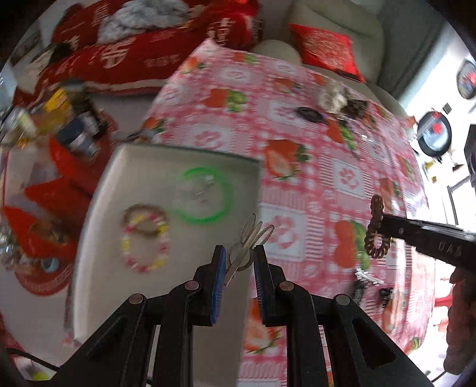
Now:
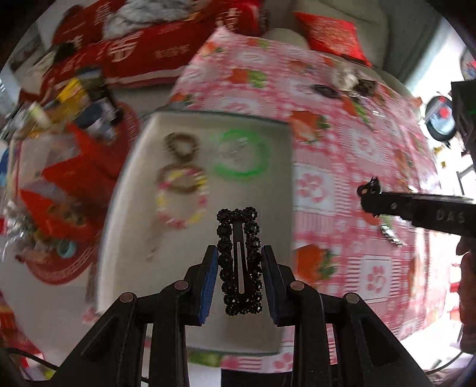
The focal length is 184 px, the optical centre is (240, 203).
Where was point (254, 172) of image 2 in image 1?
[217, 217]
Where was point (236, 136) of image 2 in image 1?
[202, 174]
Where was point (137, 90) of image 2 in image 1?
[127, 99]
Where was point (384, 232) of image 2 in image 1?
[358, 275]
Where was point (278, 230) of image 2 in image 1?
[238, 279]
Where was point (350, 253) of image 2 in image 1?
hidden
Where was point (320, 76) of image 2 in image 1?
[307, 97]
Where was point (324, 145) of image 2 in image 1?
[300, 181]
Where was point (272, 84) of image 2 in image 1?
[251, 108]
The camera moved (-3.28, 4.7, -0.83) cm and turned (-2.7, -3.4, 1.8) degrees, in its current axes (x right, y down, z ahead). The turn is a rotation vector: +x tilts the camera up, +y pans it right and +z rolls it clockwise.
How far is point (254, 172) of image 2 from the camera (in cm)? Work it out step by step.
Same point in image 1: (217, 217)
Lens distortion: small
Without the rotation = (217, 217) rotated by (2.7, 3.4, -1.8) degrees = (228, 209)
Disparity in y = 209 - 172 = 37 px
Pixels from centre = 209 - 203 = 6 px
Depth = (focal length × move down - pixels from centre × move ahead) / disparity = (184 × 4.7 - 6 × (-0.83)) / 37 = (864.8 - (-4.98)) / 37 = 869.78 / 37 = 23.5 cm
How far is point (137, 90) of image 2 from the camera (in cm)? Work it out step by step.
Same point in image 1: (127, 99)
Lens distortion: too large to triangulate
Depth ≈ 100.3 cm
